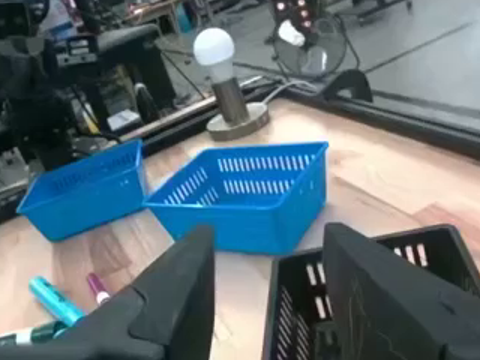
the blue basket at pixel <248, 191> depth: 52 centimeters
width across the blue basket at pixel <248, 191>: 16 centimeters
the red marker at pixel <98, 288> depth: 45 centimeters
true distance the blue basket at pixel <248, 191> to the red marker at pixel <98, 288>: 18 centimeters
